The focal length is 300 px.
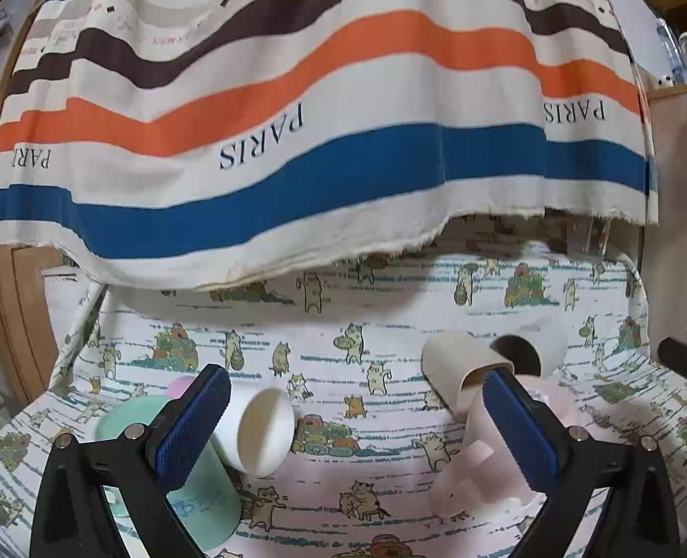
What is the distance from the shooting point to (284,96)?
0.288 metres

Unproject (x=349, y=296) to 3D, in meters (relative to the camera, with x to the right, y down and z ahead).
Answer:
(0.007, 0.022, 0.369)

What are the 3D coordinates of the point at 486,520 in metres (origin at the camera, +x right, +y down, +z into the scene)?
(0.100, 0.172, 0.144)

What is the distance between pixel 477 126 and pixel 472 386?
310mm

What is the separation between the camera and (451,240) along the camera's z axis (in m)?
0.454

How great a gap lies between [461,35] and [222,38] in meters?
0.305

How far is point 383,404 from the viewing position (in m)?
0.316

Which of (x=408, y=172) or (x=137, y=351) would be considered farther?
(x=137, y=351)

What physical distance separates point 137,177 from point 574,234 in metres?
0.643

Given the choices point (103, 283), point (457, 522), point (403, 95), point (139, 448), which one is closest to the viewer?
point (139, 448)

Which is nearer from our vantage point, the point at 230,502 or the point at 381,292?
the point at 230,502

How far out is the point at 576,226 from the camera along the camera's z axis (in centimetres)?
37.8

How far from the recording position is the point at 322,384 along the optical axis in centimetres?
35.6

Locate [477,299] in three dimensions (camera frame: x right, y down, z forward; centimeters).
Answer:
(17.8, 2.7, 37.2)

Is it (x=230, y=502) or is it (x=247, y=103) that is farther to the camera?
(x=247, y=103)

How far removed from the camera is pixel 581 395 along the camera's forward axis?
0.912ft

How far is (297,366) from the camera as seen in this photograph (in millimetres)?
368

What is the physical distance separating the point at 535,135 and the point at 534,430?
0.342 metres

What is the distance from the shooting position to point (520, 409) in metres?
0.076

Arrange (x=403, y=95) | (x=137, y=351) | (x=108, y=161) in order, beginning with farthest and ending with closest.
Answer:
(x=137, y=351), (x=108, y=161), (x=403, y=95)

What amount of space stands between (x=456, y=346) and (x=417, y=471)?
0.148 meters

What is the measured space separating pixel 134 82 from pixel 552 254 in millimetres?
734

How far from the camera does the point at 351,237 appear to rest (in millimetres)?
263
